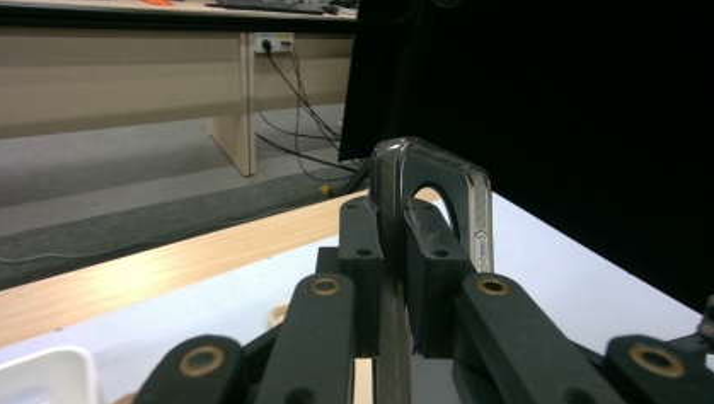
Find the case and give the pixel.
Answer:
(438,181)

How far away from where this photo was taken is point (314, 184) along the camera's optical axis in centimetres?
185.6

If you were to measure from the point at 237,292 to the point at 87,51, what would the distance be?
1.320m

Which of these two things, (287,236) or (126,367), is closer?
(126,367)

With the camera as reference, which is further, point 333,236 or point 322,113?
point 322,113

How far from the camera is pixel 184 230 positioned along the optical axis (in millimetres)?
1455

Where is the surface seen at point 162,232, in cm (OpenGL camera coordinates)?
(-75.8, -11.9, -143.4)

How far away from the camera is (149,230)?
1431 mm

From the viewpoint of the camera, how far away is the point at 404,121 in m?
1.476

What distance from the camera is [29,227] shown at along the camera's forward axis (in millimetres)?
1373

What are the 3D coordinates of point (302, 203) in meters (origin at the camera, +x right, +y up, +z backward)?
(-0.251, -0.008, -1.704)

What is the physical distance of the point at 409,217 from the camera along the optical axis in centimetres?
9.8

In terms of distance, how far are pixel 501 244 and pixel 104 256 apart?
53.20 inches

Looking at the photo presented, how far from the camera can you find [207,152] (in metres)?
2.010

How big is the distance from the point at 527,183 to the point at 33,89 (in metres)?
1.638

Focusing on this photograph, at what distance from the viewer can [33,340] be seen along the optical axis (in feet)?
1.014

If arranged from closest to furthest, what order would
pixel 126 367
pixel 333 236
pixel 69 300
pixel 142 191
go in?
pixel 126 367 < pixel 69 300 < pixel 333 236 < pixel 142 191

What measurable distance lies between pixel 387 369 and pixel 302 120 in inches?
87.88
